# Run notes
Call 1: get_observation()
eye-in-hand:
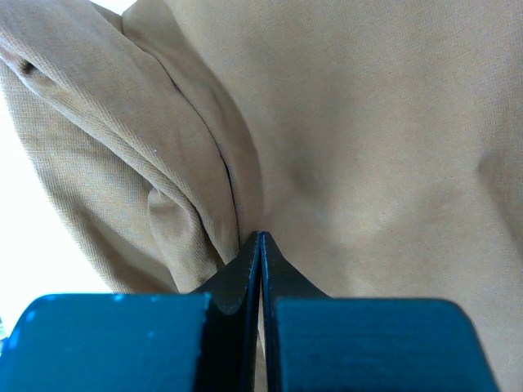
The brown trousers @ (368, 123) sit 13.3 centimetres from the camera.
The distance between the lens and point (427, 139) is 12.9 centimetres.
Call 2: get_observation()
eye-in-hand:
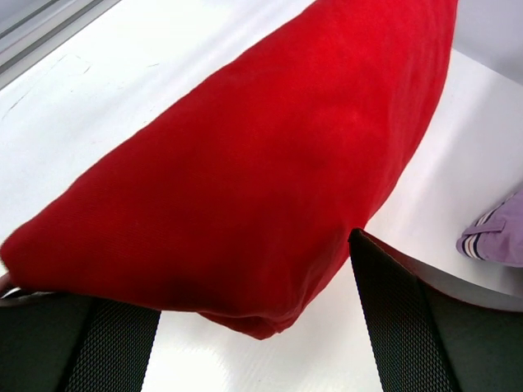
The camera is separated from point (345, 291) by 33.4 centimetres.
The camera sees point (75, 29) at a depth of 45.2 centimetres.
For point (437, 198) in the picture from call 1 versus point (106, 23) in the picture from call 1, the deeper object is point (437, 198) in the picture from call 1.
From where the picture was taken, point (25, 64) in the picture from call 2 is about 41.7 centimetres away.
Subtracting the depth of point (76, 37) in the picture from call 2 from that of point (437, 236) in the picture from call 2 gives -8.4 centimetres.
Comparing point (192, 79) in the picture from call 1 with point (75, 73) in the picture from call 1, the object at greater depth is point (192, 79) in the picture from call 1.
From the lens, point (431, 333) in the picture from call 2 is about 7.7 centimetres away.
